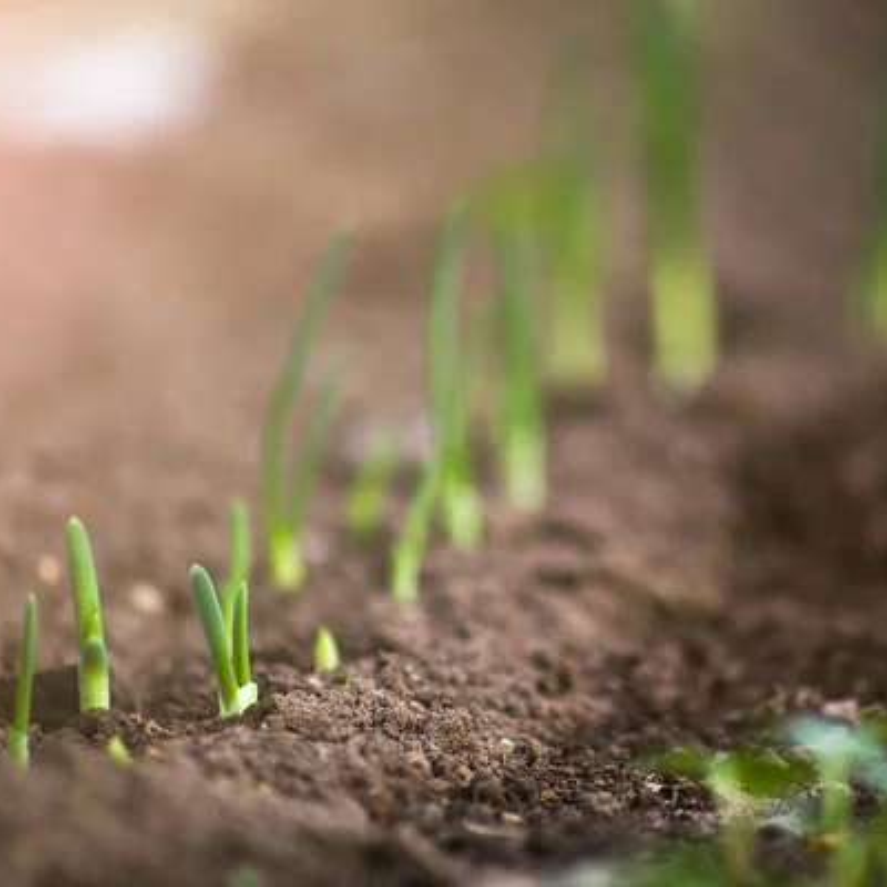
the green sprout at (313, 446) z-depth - 57 cm
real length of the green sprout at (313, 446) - 10 cm
